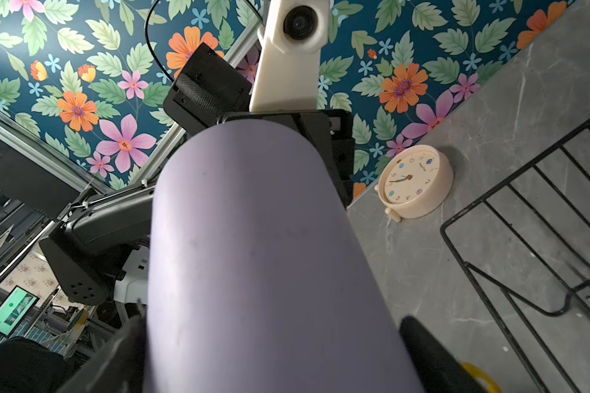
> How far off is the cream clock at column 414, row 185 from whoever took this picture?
Approx. 52.3 cm
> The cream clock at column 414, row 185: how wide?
Approx. 12.6 cm
